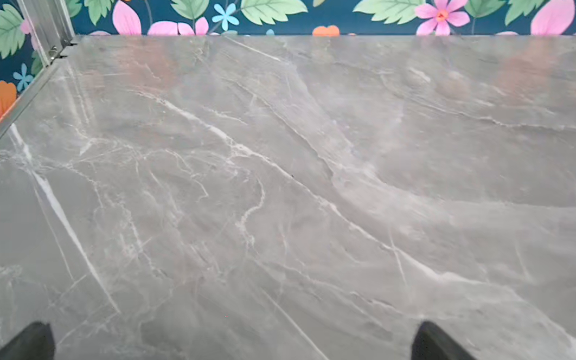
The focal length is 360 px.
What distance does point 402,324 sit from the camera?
0.204 meters

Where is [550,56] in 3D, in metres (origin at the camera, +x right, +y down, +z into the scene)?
(0.263, -0.121, 0.394)

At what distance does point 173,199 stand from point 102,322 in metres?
0.083

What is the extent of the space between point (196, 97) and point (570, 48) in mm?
391

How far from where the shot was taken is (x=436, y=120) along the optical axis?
1.048 feet

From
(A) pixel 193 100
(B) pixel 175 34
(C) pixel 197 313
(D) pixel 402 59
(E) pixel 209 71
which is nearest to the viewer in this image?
(C) pixel 197 313

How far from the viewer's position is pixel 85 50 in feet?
1.283

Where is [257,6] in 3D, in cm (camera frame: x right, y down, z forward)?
(-3.8, -19.6, 41.6)

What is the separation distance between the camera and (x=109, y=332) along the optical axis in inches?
7.44

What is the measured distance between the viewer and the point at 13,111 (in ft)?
1.029

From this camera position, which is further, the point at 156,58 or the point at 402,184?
the point at 156,58

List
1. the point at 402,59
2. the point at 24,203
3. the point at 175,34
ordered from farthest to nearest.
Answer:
the point at 175,34, the point at 402,59, the point at 24,203

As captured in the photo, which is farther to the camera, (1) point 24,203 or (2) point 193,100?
(2) point 193,100

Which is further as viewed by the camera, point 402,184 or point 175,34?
point 175,34

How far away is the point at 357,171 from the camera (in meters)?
0.275

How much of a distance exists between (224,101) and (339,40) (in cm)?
16.5

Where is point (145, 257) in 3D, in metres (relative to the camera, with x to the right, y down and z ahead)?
(-0.087, 0.043, 0.218)

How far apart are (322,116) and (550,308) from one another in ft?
0.608

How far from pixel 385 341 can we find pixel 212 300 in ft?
0.294

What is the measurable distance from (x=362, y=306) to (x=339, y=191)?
2.98 inches

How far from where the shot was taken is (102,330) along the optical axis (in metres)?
0.190

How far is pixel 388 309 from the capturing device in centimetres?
20.9

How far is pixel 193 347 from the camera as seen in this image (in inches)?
7.41
